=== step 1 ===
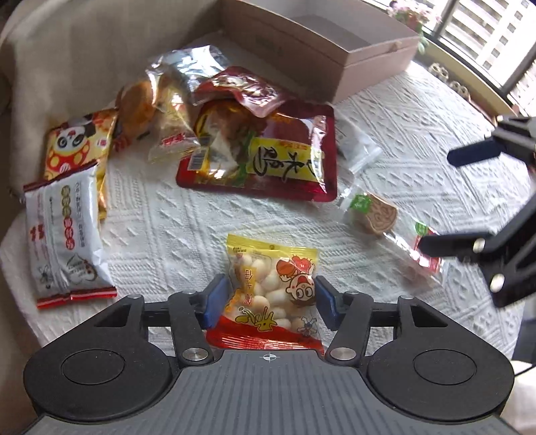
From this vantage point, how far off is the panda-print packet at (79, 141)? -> 16.9 cm
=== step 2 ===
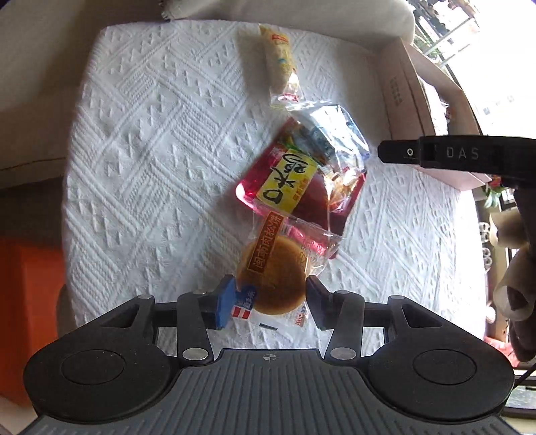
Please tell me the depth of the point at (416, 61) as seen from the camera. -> 30.5 cm
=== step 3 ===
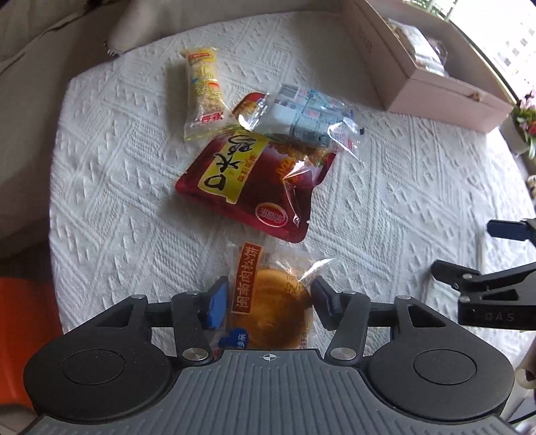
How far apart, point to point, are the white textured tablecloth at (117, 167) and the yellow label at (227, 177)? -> 10.7 cm
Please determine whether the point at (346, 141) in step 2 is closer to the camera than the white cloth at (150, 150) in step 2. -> No
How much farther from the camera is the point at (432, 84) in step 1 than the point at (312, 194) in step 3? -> 9.0 cm
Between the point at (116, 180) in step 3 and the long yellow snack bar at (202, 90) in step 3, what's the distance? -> 10.8 cm
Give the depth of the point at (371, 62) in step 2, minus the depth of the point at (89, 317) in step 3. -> 16.9 cm
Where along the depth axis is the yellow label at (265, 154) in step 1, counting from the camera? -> 19.0 cm
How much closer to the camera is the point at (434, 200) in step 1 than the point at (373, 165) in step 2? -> 6.4 cm
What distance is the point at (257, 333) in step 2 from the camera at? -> 18.8 cm
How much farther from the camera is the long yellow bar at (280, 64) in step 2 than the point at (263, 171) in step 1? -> 4.0 cm
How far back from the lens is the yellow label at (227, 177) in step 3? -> 17.7 cm
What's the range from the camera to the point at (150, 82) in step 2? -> 19.2 cm
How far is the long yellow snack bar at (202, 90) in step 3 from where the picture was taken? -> 19.0 cm
